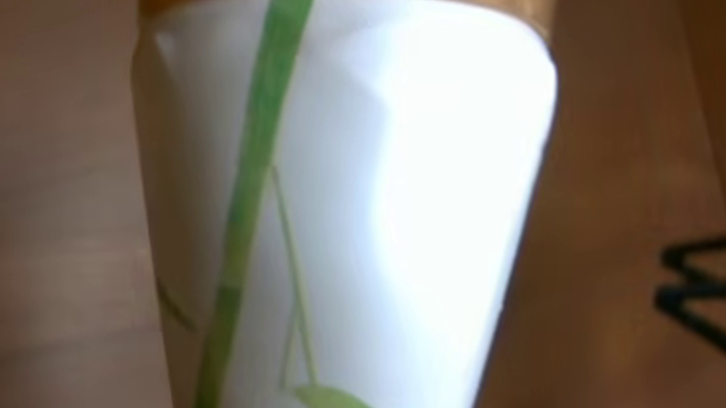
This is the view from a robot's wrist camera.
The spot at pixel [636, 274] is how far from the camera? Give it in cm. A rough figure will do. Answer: From the viewpoint of this photo, the spot at pixel [636, 274] is 82 centimetres away.
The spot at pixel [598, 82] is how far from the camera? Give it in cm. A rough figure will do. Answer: From the viewpoint of this photo, the spot at pixel [598, 82] is 83 centimetres away.
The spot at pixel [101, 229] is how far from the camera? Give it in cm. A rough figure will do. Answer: From the viewpoint of this photo, the spot at pixel [101, 229] is 42 centimetres away.
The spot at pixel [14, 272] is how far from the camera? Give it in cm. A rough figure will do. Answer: From the viewpoint of this photo, the spot at pixel [14, 272] is 38 centimetres away.
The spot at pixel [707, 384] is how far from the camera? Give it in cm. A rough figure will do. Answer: From the viewpoint of this photo, the spot at pixel [707, 384] is 88 centimetres away.
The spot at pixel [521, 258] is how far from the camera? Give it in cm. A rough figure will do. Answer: From the viewpoint of this photo, the spot at pixel [521, 258] is 69 centimetres away.
